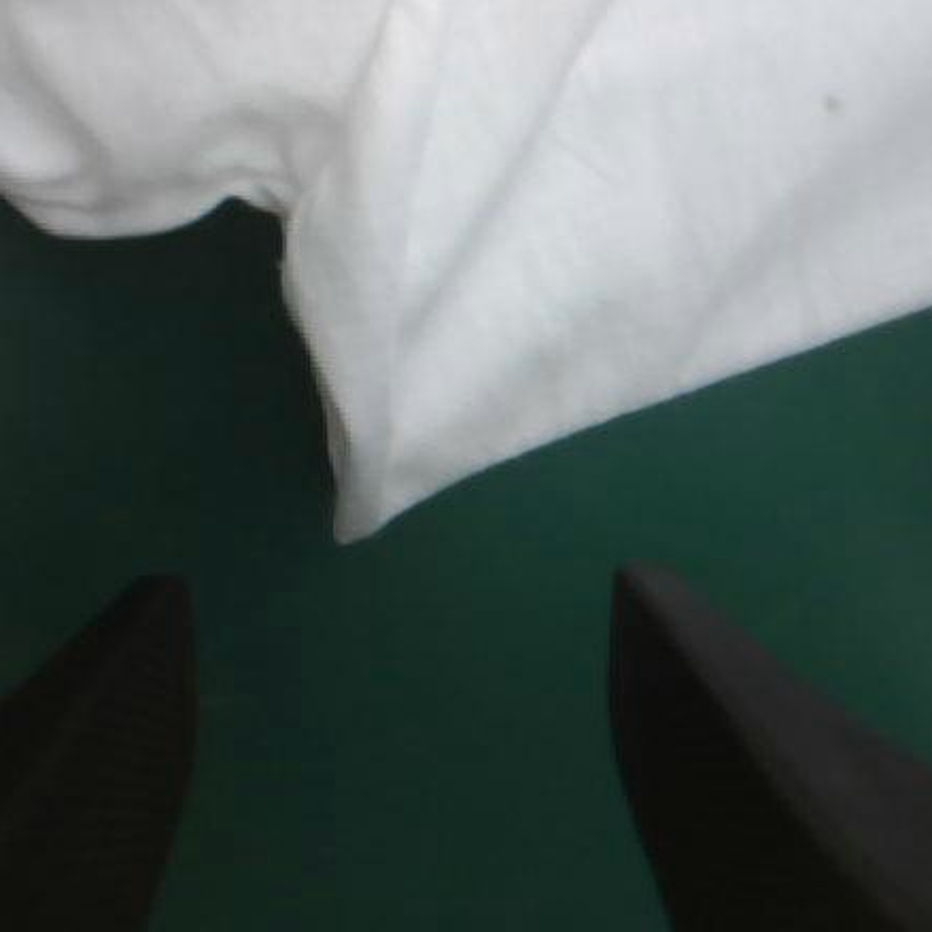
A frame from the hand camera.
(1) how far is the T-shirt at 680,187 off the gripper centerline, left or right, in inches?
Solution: right 1.6 inches
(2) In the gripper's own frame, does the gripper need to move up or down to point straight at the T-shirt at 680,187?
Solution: up
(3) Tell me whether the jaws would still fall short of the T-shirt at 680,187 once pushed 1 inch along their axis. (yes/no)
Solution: yes
